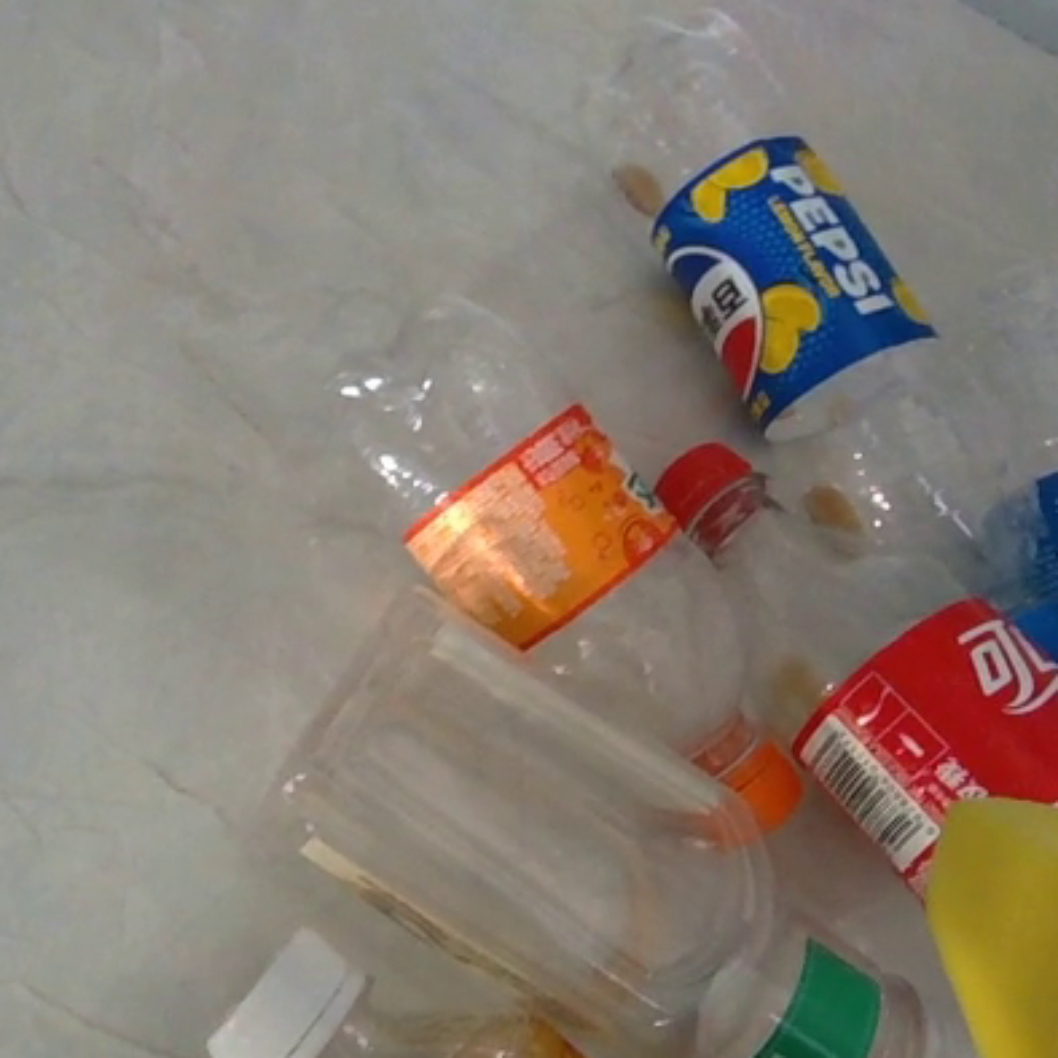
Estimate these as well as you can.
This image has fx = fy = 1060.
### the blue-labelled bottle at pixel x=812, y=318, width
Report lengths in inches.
roughly 2.1 inches

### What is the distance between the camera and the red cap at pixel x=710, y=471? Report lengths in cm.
30.0 centimetres.

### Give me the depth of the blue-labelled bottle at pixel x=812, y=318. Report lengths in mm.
300 millimetres from the camera.

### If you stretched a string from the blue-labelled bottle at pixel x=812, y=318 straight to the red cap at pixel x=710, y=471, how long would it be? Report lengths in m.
roughly 0.053 metres

